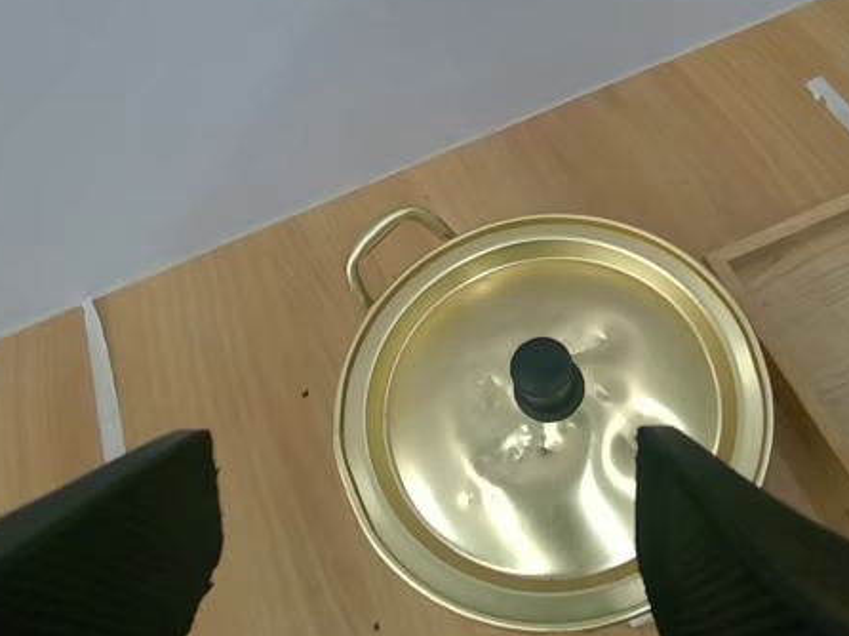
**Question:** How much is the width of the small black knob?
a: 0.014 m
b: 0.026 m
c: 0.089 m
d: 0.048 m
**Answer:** b

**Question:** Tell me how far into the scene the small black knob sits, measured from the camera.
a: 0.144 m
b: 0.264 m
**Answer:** b

